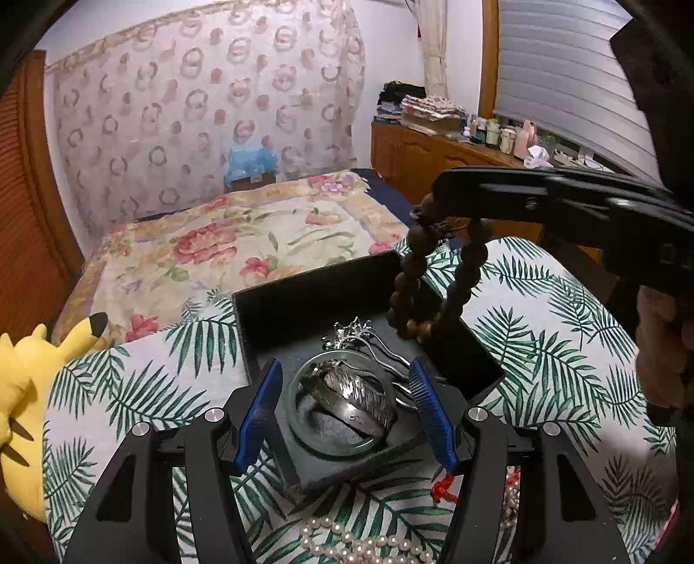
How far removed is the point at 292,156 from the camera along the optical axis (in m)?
1.730

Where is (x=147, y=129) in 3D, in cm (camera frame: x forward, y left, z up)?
(111.1, 129.5, 108.0)

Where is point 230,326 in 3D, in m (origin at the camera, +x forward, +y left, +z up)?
(0.219, 0.102, -0.027)

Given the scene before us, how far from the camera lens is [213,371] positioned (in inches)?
7.30

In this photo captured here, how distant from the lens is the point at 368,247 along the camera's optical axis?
0.810 m

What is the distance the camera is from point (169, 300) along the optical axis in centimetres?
62.5

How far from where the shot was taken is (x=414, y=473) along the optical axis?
137 millimetres

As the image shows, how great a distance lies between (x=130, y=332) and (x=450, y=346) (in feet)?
2.409

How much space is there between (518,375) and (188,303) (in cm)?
69.3

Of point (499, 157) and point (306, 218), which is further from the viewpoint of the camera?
point (499, 157)

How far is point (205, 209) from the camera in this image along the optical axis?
1.050 m

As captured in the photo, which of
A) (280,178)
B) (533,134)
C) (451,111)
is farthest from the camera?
(280,178)

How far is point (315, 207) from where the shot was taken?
40.81 inches

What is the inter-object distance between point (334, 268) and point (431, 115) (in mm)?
1583

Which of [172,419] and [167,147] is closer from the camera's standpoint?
[172,419]

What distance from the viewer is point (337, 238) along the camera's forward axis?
2.806 feet

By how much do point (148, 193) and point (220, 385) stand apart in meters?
1.926
